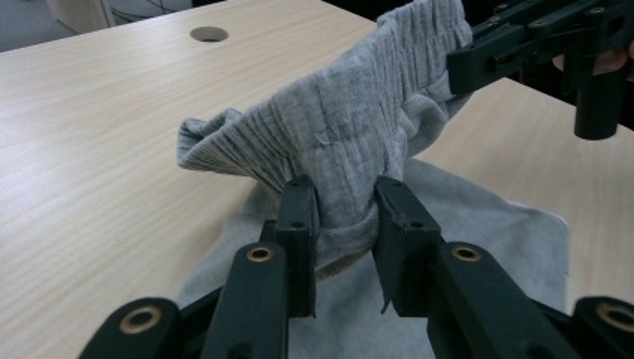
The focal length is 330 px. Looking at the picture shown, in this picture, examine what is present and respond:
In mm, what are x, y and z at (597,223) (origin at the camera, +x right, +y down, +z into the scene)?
(255, 40, 293)

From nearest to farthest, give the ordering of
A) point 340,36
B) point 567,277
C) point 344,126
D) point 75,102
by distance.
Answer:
point 344,126 → point 567,277 → point 75,102 → point 340,36

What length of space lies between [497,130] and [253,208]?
299mm

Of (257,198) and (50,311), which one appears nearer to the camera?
(50,311)

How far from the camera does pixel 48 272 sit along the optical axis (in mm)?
193

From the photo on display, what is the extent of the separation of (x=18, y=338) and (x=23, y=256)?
0.053 metres

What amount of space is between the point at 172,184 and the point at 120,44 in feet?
0.809

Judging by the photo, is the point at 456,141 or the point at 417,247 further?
the point at 456,141

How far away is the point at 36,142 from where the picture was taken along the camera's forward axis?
261 millimetres

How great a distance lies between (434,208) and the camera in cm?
26.5

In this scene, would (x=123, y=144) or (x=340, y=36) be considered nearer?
(x=123, y=144)

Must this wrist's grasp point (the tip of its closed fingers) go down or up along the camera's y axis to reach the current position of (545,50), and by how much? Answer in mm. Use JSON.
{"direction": "up", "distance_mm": 75}

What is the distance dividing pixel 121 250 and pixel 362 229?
18.6cm

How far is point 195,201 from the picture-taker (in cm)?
24.5

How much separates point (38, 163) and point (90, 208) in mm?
67

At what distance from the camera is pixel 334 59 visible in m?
0.439

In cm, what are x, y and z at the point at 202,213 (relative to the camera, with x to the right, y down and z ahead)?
(-8.4, 2.4, 23.8)

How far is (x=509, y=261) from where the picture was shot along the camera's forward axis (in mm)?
240

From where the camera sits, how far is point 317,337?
0.612 ft

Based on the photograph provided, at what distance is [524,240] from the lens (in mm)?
258

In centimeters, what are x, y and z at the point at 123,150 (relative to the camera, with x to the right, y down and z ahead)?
(-16.2, -2.5, 27.0)

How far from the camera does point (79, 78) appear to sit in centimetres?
32.8

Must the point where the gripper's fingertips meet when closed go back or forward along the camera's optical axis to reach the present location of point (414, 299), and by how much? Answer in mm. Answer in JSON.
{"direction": "back", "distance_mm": 43}

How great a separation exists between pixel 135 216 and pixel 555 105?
1.694 ft

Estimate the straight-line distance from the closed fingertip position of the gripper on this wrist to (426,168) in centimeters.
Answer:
19.1

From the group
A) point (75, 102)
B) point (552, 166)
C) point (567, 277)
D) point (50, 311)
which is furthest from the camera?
point (552, 166)

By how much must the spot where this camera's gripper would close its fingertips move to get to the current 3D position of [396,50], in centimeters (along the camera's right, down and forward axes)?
(2.5, -6.4, 2.8)
